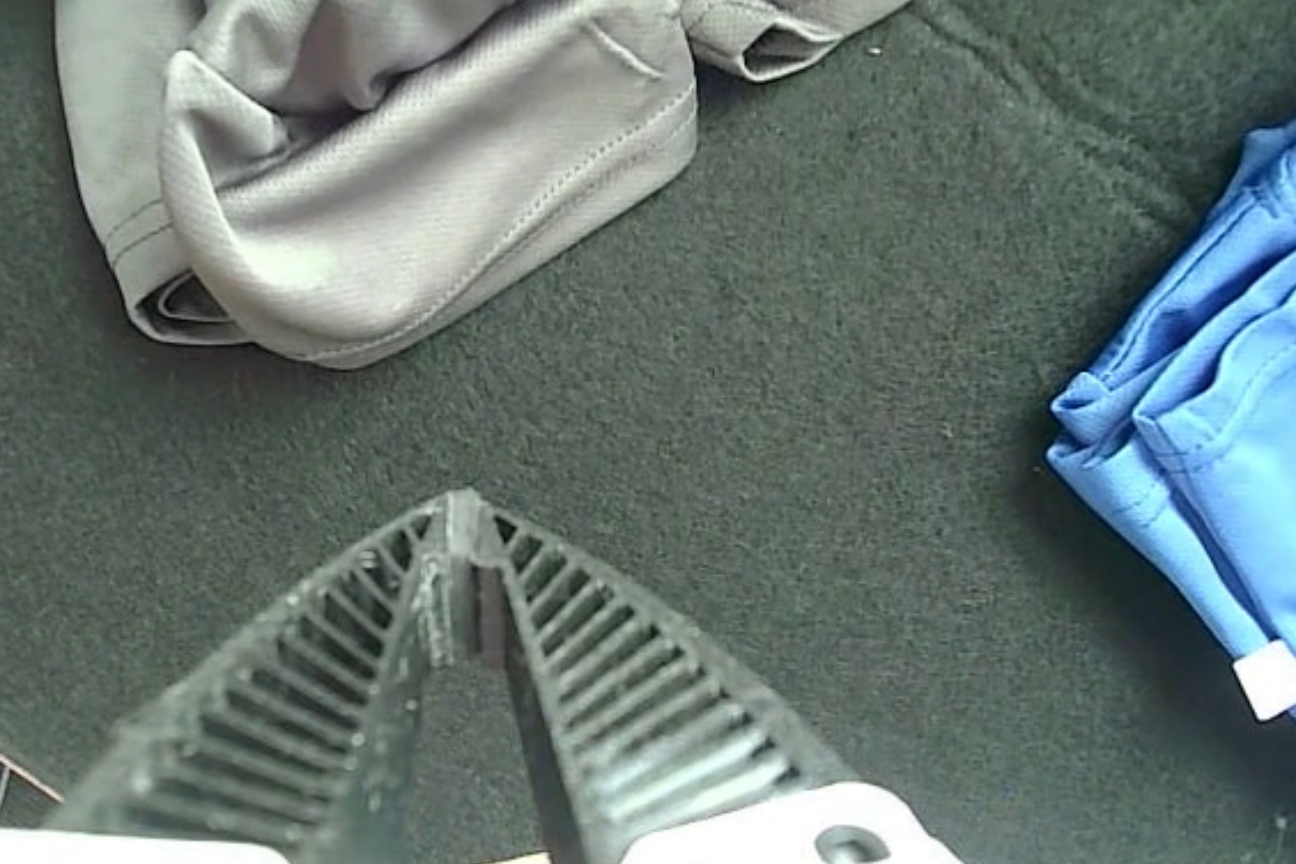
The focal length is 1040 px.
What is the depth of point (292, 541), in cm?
26.5
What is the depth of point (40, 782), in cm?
28.7
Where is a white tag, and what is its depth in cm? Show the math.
Position in the image: (1274, 676)
Endpoints: (1258, 648), (1290, 707)
Size in pixels = √((1290 − 1258)² + (707 − 648)²) = 67 px
Actual size ≈ 1.5 cm
Distance = focal length × actual size ÷ size in pixels = 1040 × 1.5 ÷ 67 = 23.3 cm
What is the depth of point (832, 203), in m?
0.24
